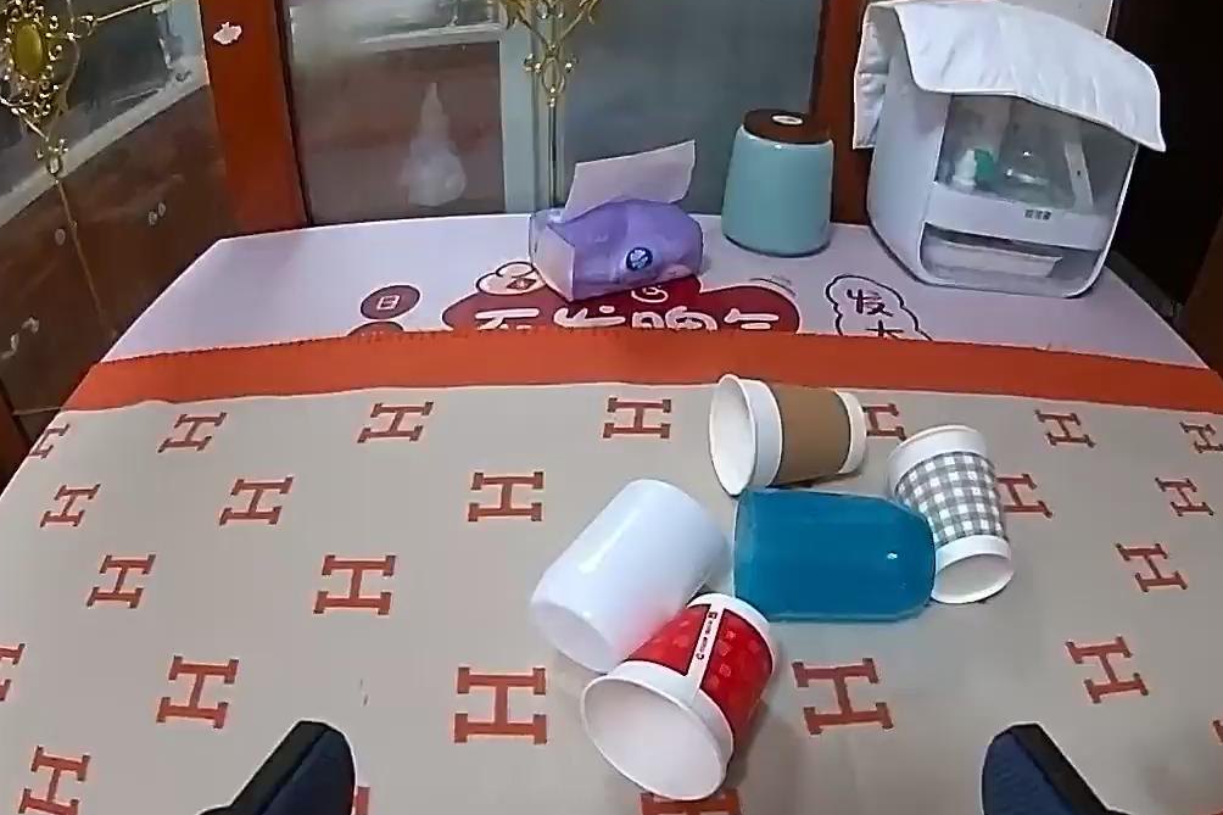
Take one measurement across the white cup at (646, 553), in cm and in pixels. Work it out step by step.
Physical span ≈ 10.3 cm
Opposite edges: (553, 647), (698, 502)
Span in the image = √((698 − 553)² + (647 − 502)²) = 205 px
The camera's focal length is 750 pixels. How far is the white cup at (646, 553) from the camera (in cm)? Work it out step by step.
Distance = focal length × physical span / span in the image = 750 × 10.3 / 205 = 37.7 cm
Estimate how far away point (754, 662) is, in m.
0.328
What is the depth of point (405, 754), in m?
0.335
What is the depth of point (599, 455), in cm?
49.5
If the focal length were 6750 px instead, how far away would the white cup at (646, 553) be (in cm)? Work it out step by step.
Distance = focal length × physical span / span in the image = 6750 × 10.3 / 205 = 339.1 cm
